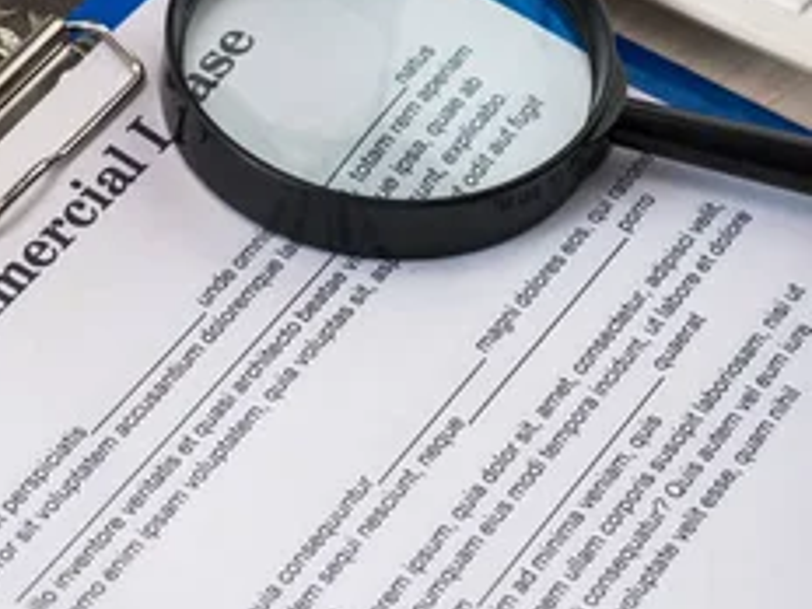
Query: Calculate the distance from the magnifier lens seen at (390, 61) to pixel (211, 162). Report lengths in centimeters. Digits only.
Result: 4.7
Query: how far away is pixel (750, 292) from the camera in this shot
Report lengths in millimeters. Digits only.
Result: 746
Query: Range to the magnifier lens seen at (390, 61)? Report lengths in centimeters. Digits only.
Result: 76.2
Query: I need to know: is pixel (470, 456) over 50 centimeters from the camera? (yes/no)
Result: yes
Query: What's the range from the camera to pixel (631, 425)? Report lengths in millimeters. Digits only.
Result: 728
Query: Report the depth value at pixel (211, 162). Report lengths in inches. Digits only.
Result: 29.4
